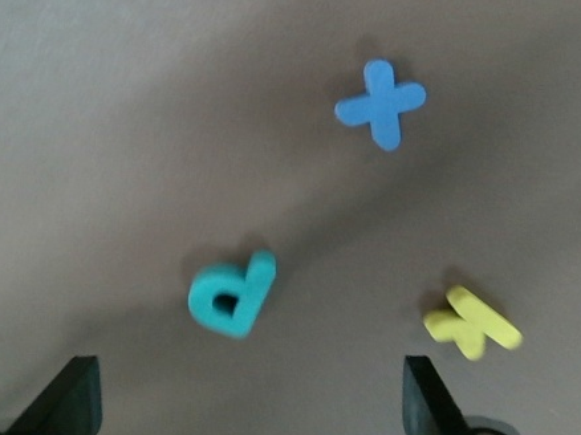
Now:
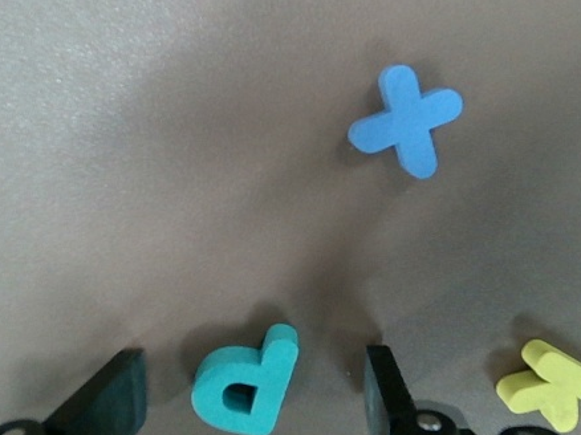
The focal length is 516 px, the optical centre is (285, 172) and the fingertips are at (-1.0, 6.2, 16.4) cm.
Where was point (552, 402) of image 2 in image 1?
[465, 335]
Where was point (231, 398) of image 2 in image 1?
[218, 304]
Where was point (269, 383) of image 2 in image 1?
[249, 296]
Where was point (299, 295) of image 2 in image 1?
[280, 228]
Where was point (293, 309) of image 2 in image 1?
[275, 239]
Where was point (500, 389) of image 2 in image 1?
[427, 321]
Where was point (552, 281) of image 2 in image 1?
[478, 243]
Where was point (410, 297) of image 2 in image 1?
[367, 241]
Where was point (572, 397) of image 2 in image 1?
[481, 333]
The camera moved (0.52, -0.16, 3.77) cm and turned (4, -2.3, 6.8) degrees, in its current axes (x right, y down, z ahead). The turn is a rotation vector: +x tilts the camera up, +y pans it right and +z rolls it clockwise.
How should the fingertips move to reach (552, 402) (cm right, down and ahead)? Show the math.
In image 1: (465, 335)
Lens distortion: small
With the camera's turn undone = (465, 335) rotated by (-4, 2.3, -6.8) degrees = (514, 354)
Parallax in y = 354 - 402 = -48 px
Pixels from centre = 354 - 172 = 182 px
Depth = (focal length · move down - pixels from centre · move ahead) / parallax = (516 · (-0.16) - 182 · 3.77) / (-48) = (-82.56 - 686.14) / (-48) = -768.7 / (-48) = 16.0 cm
Right of the camera = (x - centre x) · depth / focal length = (552 - 285) · 16.0 / 516 = 8.3 cm
Down from the camera = (y - centre y) · depth / focal length = (402 - 172) · 16.0 / 516 = 7.1 cm
Offset = (right, down, depth) - fingertips = (8.3, 7.1, 16.0) - (-1.0, 6.2, 16.4) = (9.3, 0.9, -0.4) cm
Would the fingertips close on that exact spot? no
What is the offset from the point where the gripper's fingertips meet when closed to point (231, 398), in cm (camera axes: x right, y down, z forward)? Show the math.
In image 1: (218, 304)
Lens distortion: small
With the camera's turn undone = (218, 304) rotated by (-4, 2.3, -6.8) degrees = (256, 348)
Parallax in y = 348 - 398 = -50 px
Pixels from centre = 348 - 172 = 176 px
Depth = (focal length · move down - pixels from centre · move ahead) / parallax = (516 · (-0.16) - 176 · 3.77) / (-50) = (-82.56 - 663.52) / (-50) = -746.08 / (-50) = 14.9 cm
Right of the camera = (x - centre x) · depth / focal length = (231 - 285) · 14.9 / 516 = -1.6 cm
Down from the camera = (y - centre y) · depth / focal length = (398 - 172) · 14.9 / 516 = 6.5 cm
Offset = (right, down, depth) - fingertips = (-1.6, 6.5, 14.9) - (-1.0, 6.2, 16.4) = (-0.6, 0.3, -1.5) cm
Would the fingertips close on that exact spot? yes
